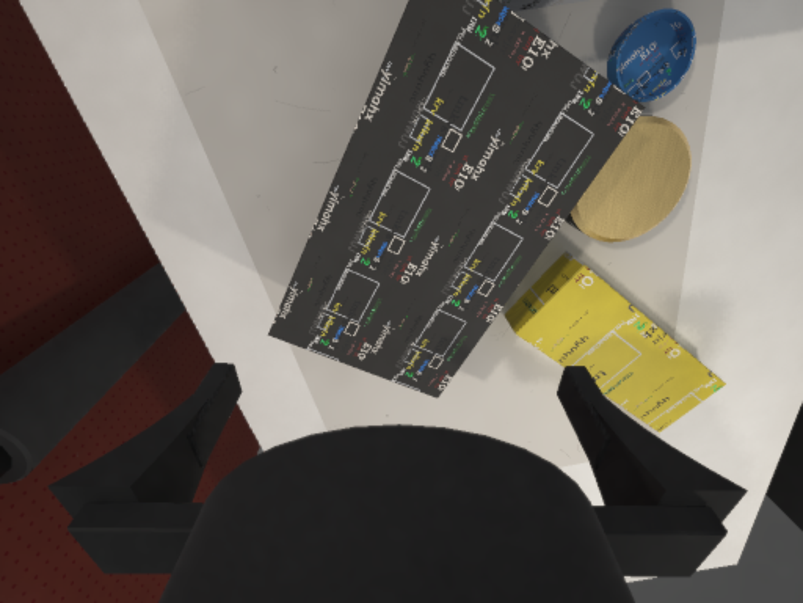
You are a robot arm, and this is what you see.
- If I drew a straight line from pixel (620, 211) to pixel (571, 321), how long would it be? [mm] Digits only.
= 92
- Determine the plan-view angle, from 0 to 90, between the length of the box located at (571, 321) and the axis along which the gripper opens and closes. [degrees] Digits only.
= 36
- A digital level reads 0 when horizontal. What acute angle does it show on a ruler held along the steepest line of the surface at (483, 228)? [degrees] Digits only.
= 0
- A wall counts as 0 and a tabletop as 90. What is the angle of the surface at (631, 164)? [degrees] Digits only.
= 90
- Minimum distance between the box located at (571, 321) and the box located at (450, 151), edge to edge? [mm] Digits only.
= 47
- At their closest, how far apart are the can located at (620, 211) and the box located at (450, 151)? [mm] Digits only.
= 6
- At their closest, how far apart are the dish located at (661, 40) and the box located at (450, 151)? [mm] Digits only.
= 20
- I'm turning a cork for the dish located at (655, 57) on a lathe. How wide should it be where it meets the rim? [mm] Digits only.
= 47
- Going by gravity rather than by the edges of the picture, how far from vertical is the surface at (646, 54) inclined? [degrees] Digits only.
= 90
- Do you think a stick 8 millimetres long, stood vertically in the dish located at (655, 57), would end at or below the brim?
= Yes
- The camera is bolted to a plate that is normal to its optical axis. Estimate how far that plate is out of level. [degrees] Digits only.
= 28
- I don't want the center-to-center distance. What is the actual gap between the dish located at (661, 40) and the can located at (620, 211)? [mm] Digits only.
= 8
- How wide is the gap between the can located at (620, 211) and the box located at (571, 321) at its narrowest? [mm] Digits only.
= 20
